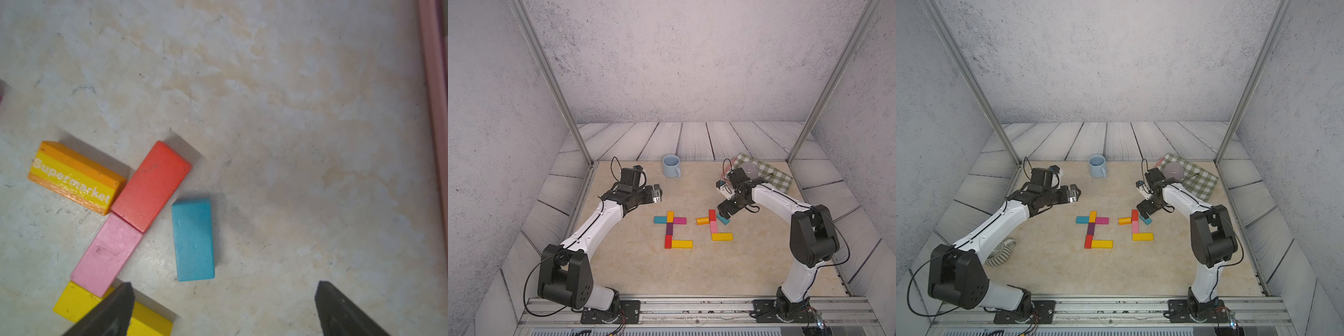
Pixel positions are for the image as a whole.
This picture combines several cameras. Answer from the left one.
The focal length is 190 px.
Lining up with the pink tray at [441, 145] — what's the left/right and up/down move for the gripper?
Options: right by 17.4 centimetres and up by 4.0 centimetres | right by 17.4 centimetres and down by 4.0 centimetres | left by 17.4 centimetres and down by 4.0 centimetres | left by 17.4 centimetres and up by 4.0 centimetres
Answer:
right by 17.4 centimetres and up by 4.0 centimetres
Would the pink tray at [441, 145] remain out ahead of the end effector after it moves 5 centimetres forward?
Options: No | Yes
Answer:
Yes
